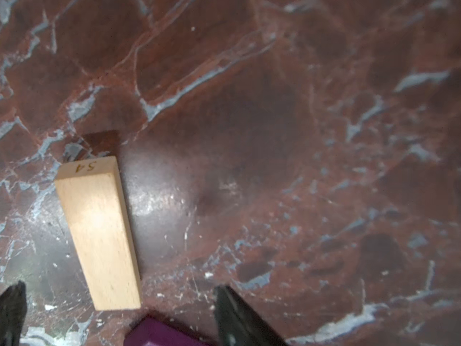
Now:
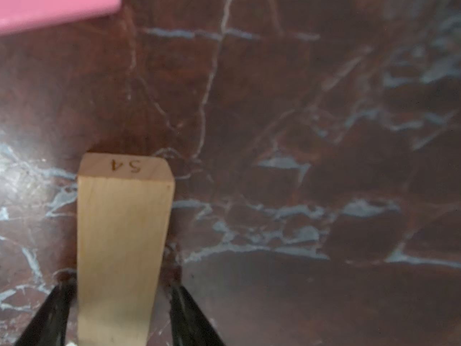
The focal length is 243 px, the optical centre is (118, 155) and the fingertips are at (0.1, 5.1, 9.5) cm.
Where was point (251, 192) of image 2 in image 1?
[12, 156]
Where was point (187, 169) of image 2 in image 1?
out of view
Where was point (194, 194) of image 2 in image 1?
out of view
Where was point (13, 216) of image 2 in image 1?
out of view
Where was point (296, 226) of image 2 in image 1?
[60, 151]
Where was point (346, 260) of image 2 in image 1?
[121, 143]
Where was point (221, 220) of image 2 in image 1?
[20, 182]
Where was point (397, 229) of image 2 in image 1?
[122, 96]
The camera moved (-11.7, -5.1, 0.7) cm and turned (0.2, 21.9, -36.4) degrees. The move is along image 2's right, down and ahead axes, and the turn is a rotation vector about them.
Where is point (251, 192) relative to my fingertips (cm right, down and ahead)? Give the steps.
Match in image 1: (12, 156)
Lens distortion: small
With the camera's turn undone = (12, 156) rotated by (-0.2, -21.9, 36.4) degrees = (-92, 42)
Parallax in x = -92 - 251 = -343 px
Pixels from centre = -92 - 118 = -210 px
Depth = (focal length * move right - pixels from centre * move ahead) / parallax = (243 * (-11.7) - (-210) * 0.7) / (-343) = (-2843.1 - (-147)) / (-343) = -2696.1 / (-343) = 7.9 cm
Right of the camera = (x - centre x) * depth / focal length = (251 - 118) * 7.9 / 243 = 4.3 cm
Down from the camera = (y - centre y) * depth / focal length = (192 - 155) * 7.9 / 243 = 1.2 cm
From the fingertips = (right, down, depth) - fingertips = (4.3, 1.2, 7.9) - (0.1, 5.1, 9.5) = (4.2, -3.9, -1.6) cm
Between the fingers? no
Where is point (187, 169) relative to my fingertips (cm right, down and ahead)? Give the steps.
Match in image 1: out of view, so can't triangulate
Depth by eye: about 7.5 cm
Right of the camera = (x - centre x) * depth / focal length = (187 - 118) * 7.5 / 243 = 2.1 cm
Down from the camera = (y - centre y) * depth / focal length = (169 - 155) * 7.5 / 243 = 0.4 cm
From the fingertips = (right, down, depth) - fingertips = (2.1, 0.4, 7.5) - (0.1, 5.1, 9.5) = (2.0, -4.7, -2.0) cm
Between the fingers? no
